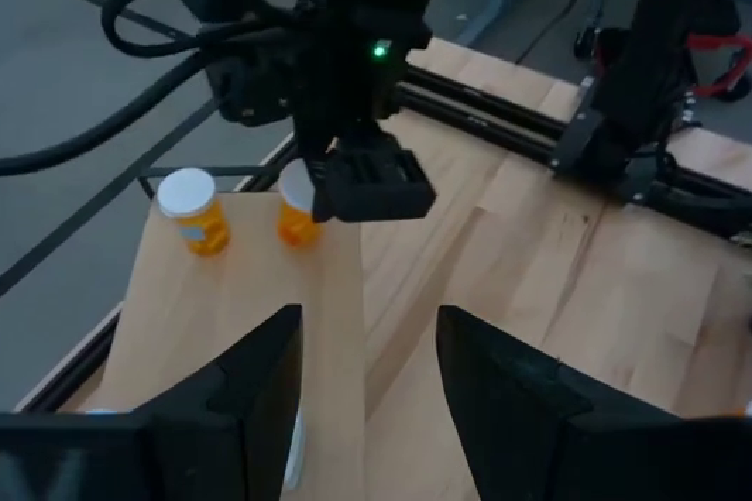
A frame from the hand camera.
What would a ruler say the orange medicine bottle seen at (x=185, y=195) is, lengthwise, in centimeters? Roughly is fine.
It comes to about 8 centimeters.
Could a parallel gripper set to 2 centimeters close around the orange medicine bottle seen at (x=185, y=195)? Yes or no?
no
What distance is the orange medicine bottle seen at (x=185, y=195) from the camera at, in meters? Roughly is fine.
The camera is 0.35 meters from the orange medicine bottle seen at (x=185, y=195).
